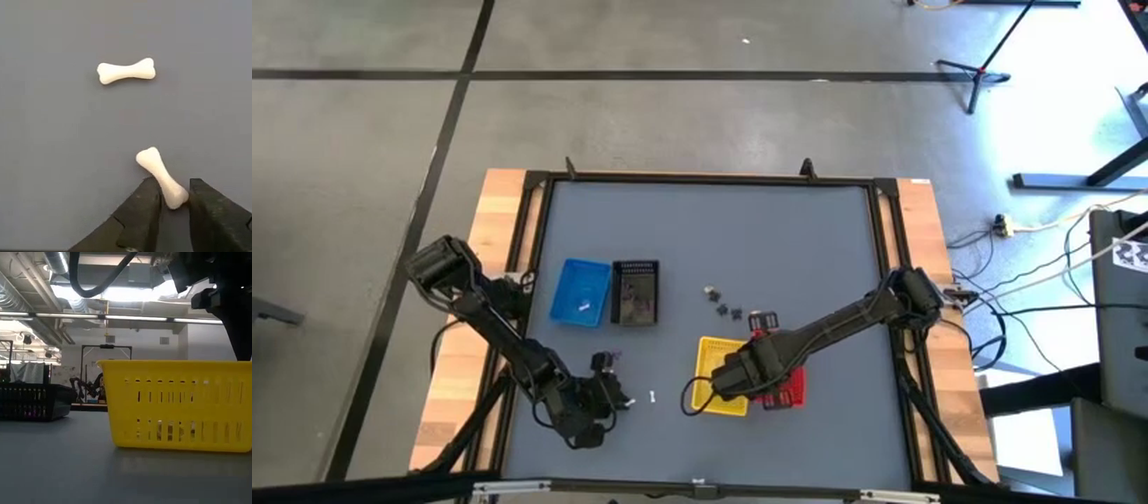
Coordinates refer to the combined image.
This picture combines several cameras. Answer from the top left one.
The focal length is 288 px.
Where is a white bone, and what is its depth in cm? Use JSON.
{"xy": [161, 176], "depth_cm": 10.1}
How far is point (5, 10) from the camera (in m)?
0.123
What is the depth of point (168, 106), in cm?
11.0
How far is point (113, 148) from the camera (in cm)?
10.4
